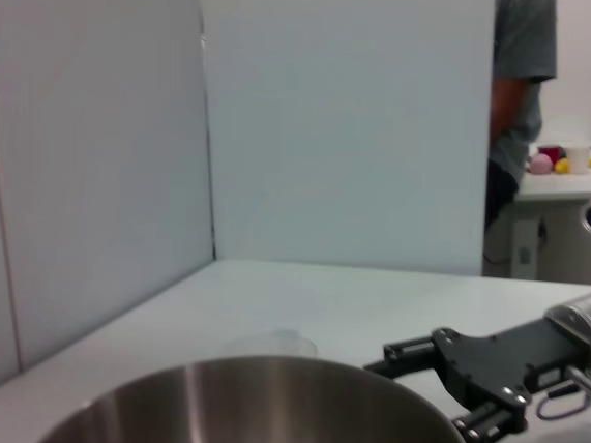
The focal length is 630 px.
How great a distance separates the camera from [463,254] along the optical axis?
86.1 centimetres

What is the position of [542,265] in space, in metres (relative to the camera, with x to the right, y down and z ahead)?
(0.706, 0.126, 1.836)

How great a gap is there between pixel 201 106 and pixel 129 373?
1.443 feet

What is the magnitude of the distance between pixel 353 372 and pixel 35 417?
0.962 feet

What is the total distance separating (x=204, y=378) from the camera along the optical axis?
39.3 cm

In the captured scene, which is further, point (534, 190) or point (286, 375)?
point (534, 190)

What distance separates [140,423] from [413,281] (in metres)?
0.534

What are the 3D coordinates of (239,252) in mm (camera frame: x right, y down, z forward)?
(-85, 47, 958)

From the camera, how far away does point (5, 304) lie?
0.588 meters

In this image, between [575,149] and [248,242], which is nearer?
[248,242]

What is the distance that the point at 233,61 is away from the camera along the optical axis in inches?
35.23

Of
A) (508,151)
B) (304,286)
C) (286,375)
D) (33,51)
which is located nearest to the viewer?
(286,375)

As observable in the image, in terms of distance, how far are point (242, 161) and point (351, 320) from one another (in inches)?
12.79

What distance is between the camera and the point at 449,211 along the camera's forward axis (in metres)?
0.853

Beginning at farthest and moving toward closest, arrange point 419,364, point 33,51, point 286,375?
point 33,51
point 419,364
point 286,375

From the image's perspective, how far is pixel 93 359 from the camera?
0.627m

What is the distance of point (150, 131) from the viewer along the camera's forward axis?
0.789 meters

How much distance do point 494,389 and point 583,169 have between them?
5.566 feet

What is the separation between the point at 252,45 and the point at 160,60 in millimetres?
142

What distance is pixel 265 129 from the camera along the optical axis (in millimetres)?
903

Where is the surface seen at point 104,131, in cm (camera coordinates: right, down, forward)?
(-21.5, -10.1, 70.6)

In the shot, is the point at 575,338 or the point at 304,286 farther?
the point at 304,286

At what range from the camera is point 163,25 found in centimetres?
80.6
